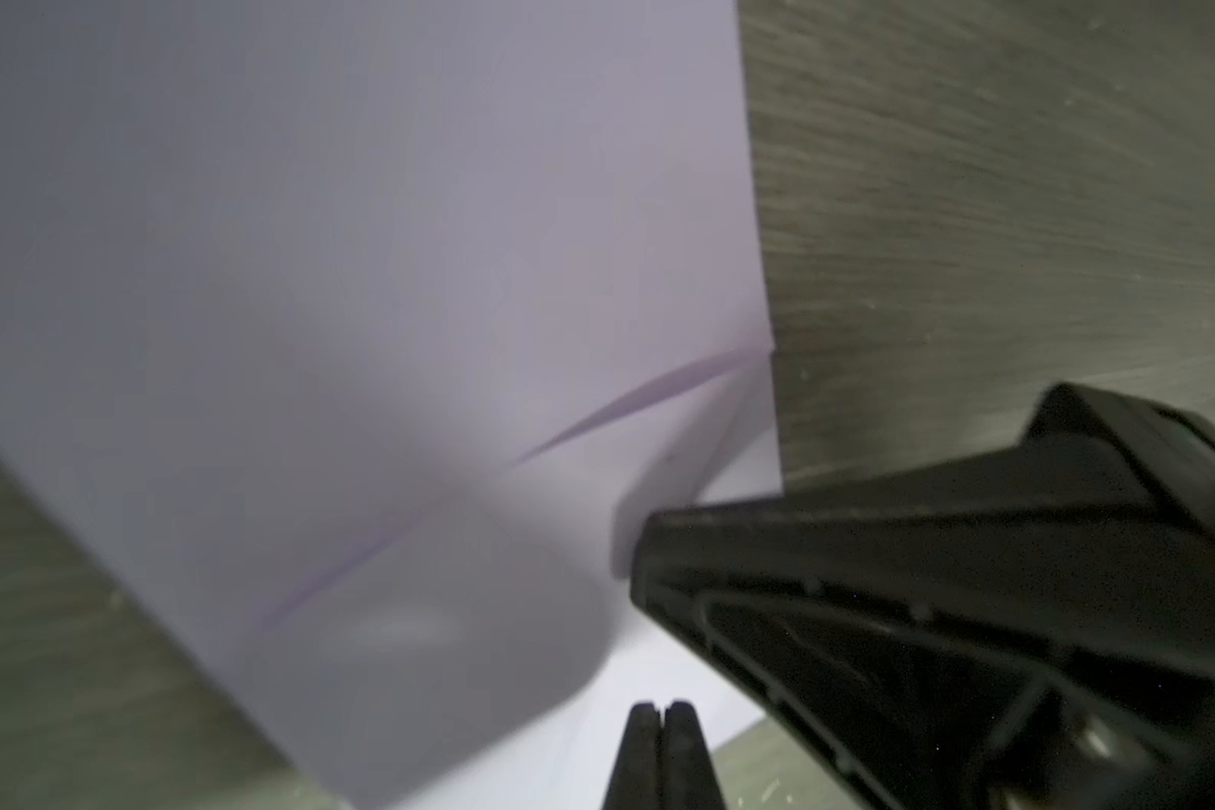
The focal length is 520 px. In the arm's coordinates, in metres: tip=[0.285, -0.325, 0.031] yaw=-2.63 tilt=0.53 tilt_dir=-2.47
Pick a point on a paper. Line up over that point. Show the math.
Paper: pixel (333, 293)
Where the gripper would land: (607, 668)
Offset right in the picture ≈ -0.035 m
Offset up in the picture ≈ 0.075 m
Picture right, in the arm's axes = (cos(yaw), sin(yaw)) = (cos(-2.63), sin(-2.63)) = (-0.872, -0.490)
Picture up, in the arm's axes = (-sin(yaw), cos(yaw)) = (0.490, -0.872)
Move = offset right · picture right + offset up · picture up = -0.035 · (-0.872, -0.490) + 0.075 · (0.490, -0.872) = (0.067, -0.048) m
New position = tip + move = (0.285, -0.325) + (0.067, -0.048) = (0.352, -0.373) m
Distance to move = √(0.067² + (-0.048)²) = 0.082 m
Lined up before moving (within 0.02 m)? 0.082 ≥ 0.02, so no
